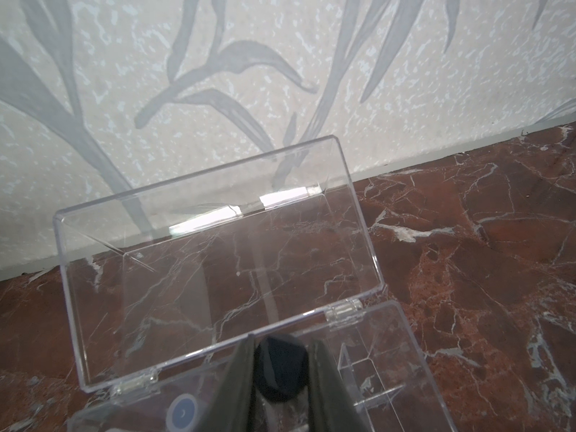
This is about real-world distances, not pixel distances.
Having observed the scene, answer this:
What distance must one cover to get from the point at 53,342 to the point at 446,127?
579 mm

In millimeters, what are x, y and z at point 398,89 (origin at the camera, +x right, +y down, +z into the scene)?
(148, -160, 330)

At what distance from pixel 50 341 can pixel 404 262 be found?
0.380 meters

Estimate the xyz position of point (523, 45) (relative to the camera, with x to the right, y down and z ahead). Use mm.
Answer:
(320, -218, 338)

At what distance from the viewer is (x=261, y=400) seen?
6.5 cm

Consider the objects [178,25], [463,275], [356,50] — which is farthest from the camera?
[356,50]

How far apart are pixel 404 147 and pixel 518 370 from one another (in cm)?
29.7

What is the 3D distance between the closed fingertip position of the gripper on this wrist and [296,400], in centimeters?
2.7

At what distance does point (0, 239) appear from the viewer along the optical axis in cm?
31.1

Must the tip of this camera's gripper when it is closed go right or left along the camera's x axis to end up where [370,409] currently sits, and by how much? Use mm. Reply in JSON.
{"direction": "right", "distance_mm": 65}

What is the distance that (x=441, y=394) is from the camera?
18.9 cm

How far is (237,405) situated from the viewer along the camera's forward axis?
5.4cm

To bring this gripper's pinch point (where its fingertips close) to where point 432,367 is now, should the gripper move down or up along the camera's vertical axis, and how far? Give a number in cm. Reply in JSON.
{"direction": "down", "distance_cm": 6.5}

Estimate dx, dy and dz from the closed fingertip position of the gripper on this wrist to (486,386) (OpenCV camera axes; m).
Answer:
(0.154, 0.072, 0.094)

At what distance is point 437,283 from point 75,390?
351 millimetres

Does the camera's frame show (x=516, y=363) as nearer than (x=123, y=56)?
Yes

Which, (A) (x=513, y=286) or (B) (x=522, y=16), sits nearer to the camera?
(A) (x=513, y=286)

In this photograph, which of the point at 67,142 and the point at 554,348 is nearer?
the point at 554,348

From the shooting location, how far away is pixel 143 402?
0.417 ft

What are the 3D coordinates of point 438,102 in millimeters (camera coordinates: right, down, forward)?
(220, -156, 361)

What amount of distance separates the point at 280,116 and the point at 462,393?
1.013ft

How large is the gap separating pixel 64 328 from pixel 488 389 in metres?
0.396

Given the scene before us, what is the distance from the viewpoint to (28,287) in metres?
0.291

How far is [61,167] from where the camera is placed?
0.905 feet

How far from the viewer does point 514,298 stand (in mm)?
229

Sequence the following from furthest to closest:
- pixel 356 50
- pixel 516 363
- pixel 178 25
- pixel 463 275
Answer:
pixel 356 50, pixel 463 275, pixel 178 25, pixel 516 363

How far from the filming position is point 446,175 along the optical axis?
34.3cm
